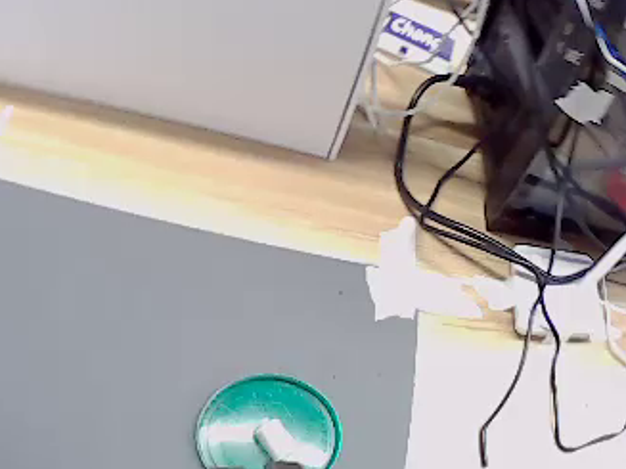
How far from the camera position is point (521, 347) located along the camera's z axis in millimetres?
377

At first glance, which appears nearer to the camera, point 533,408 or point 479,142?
point 533,408

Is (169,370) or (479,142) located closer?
(169,370)

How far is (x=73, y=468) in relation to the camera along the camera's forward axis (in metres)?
0.259

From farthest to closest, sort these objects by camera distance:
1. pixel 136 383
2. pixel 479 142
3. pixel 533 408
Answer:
pixel 479 142 > pixel 533 408 > pixel 136 383

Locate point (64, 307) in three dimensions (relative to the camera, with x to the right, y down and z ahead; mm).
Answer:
(-158, 51, 319)

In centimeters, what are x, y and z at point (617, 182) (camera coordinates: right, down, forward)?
(27.9, -3.5, 38.9)

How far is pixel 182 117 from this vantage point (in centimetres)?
42.5

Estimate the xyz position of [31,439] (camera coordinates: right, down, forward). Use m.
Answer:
(-0.163, 0.132, 0.261)

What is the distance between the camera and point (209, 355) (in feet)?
1.072

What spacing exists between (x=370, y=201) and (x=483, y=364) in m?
0.163

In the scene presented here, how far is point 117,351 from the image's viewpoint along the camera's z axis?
313 millimetres

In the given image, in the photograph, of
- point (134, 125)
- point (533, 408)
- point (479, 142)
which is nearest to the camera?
point (533, 408)

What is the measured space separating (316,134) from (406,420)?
0.758ft

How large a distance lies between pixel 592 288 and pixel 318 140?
28.3cm

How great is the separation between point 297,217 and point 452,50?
313 mm

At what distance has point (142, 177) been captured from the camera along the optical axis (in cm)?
39.3

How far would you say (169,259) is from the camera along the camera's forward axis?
1.180 feet

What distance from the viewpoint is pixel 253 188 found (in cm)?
41.1

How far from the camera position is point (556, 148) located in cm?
35.8

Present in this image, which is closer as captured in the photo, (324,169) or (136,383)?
(136,383)

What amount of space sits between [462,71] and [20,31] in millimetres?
446

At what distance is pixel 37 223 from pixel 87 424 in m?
0.155
